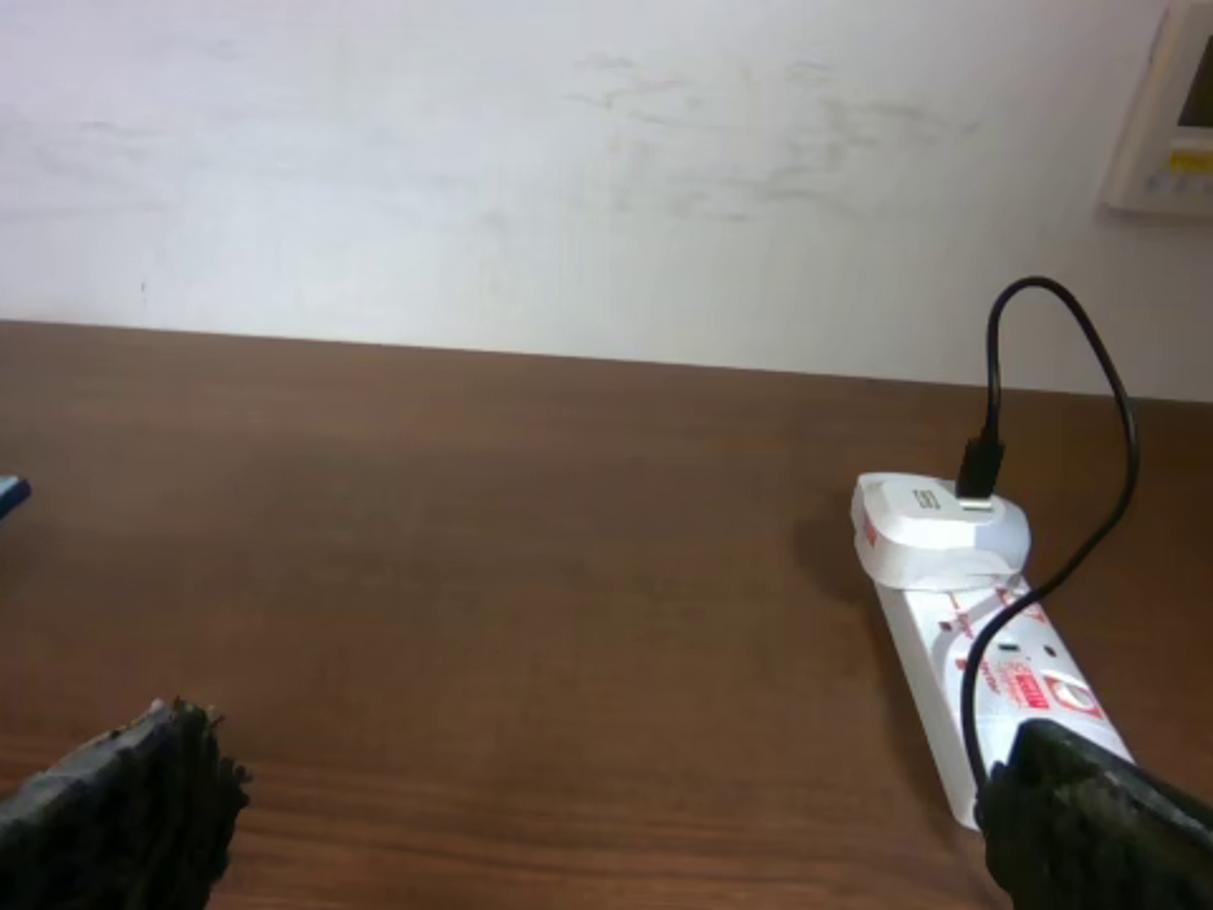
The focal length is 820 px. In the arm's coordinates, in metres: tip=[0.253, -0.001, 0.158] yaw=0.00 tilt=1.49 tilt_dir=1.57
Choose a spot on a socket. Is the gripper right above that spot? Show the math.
Socket: at (1004, 683)
Going straight down, the gripper lands: below the picture
Error right in the picture ≈ 0.153 m
Error up in the picture ≈ 0.164 m
Picture right, in the arm's axes = (cos(yaw), sin(yaw)) = (cos(0.00), sin(0.00)) = (1.000, 0.000)
Picture up, in the arm's axes = (-sin(yaw), cos(yaw)) = (0.000, 1.000)
Move = error right × picture right + error up × picture up = 0.153 × (1.000, 0.000) + 0.164 × (0.000, 1.000) = (0.153, 0.164) m
Goal = tip + move = (0.253, -0.001) + (0.153, 0.164) = (0.406, 0.163) m
Length of the move = √(0.153² + 0.164²) = 0.224 m
Lined up (within 0.02 m)? 0.224 ≥ 0.02, so no
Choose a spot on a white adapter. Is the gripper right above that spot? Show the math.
White adapter: at (943, 527)
Going straight down, the gripper lands: below the picture
Error right in the picture ≈ 0.143 m
Error up in the picture ≈ 0.225 m
Picture right, in the arm's axes = (cos(yaw), sin(yaw)) = (cos(0.00), sin(0.00)) = (1.000, 0.000)
Picture up, in the arm's axes = (-sin(yaw), cos(yaw)) = (0.000, 1.000)
Move = error right × picture right + error up × picture up = 0.143 × (1.000, 0.000) + 0.225 × (0.000, 1.000) = (0.143, 0.225) m
Goal = tip + move = (0.253, -0.001) + (0.143, 0.225) = (0.396, 0.224) m
Length of the move = √(0.143² + 0.225²) = 0.267 m
Lined up (within 0.02 m)? 0.267 ≥ 0.02, so no
